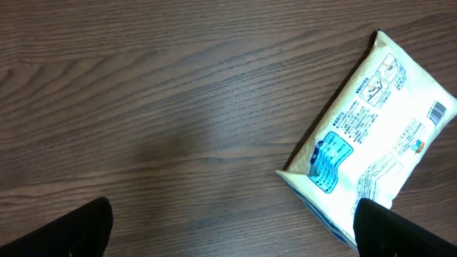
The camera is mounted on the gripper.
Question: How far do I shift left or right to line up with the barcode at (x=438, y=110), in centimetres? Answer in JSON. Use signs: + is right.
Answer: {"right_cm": 23.3}

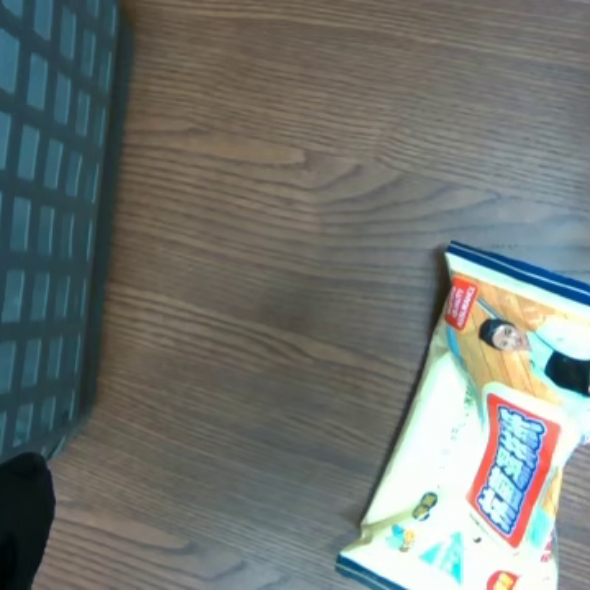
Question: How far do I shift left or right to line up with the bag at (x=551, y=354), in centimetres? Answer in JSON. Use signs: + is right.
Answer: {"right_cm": 12.7}

